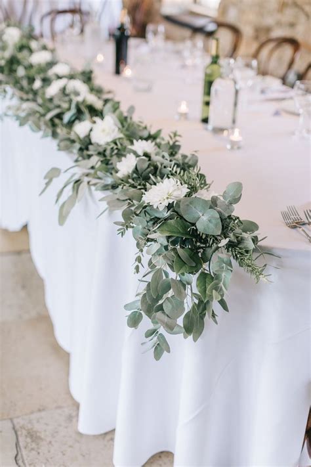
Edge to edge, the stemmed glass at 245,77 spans 0.1 meters.
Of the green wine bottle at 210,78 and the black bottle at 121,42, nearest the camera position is the green wine bottle.
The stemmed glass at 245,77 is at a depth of 3.5 meters.
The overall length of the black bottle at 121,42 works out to 0.3 meters.
